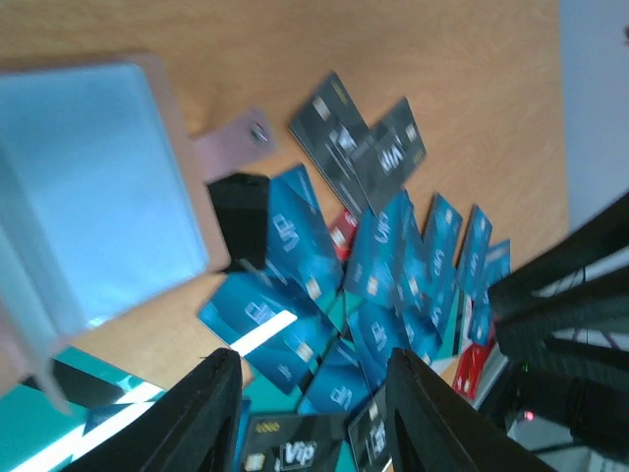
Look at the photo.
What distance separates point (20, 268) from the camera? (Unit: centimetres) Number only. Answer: 13.5
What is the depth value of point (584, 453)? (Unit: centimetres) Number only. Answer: 70.5
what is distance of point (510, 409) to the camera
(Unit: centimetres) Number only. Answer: 45.7
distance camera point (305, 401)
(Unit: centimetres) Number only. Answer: 24.4
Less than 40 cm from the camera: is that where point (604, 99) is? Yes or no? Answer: No
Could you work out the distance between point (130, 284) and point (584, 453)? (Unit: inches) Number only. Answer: 34.8
